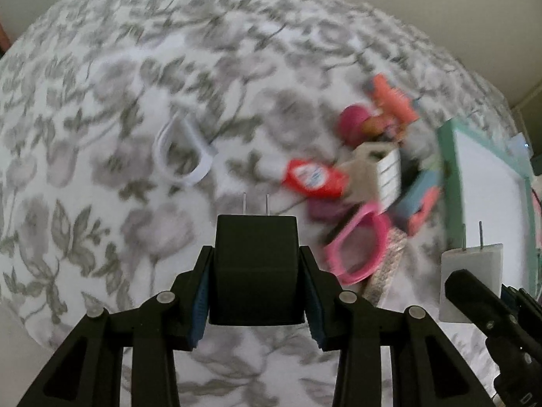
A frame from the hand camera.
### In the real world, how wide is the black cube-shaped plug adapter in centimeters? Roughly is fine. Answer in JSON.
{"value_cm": 4}

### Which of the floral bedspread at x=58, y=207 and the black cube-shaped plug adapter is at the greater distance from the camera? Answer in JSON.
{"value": "floral bedspread"}

